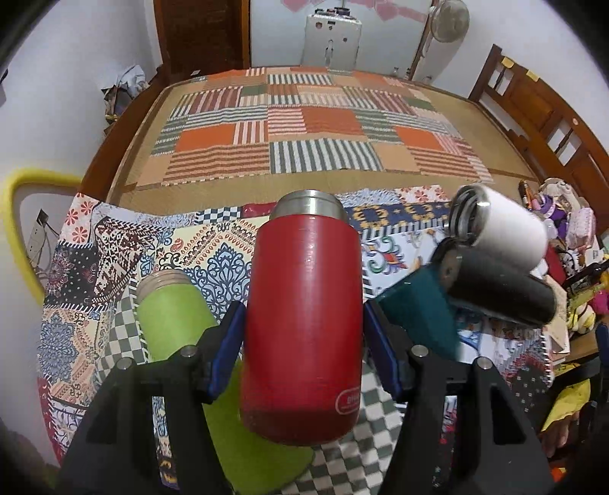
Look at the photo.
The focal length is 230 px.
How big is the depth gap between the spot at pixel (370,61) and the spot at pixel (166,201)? About 105.8cm.
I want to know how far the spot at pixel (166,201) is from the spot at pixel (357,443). About 57.3cm.
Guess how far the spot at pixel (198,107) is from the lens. About 69.3cm.
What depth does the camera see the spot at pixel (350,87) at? About 83.9cm.
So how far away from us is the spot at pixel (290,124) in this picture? About 64.7cm.
